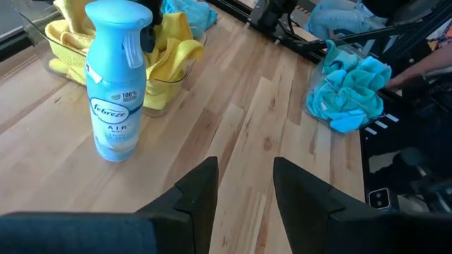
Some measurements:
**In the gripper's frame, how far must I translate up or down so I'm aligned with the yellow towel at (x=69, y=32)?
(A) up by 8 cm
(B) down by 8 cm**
A

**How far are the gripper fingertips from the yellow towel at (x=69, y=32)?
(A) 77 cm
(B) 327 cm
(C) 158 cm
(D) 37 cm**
D

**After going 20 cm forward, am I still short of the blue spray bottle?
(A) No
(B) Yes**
A

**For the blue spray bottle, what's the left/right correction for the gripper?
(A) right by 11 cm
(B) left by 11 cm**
B

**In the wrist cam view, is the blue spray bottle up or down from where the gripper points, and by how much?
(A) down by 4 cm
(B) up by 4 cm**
B

